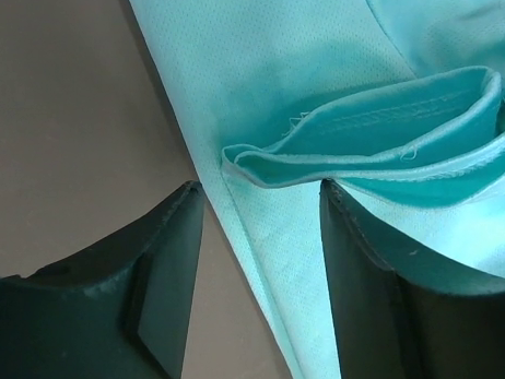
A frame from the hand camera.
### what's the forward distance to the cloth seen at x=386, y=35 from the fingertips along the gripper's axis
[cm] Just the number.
5.3

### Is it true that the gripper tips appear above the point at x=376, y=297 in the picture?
yes

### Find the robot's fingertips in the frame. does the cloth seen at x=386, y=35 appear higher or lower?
higher

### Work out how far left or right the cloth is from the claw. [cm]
4.8 to the right

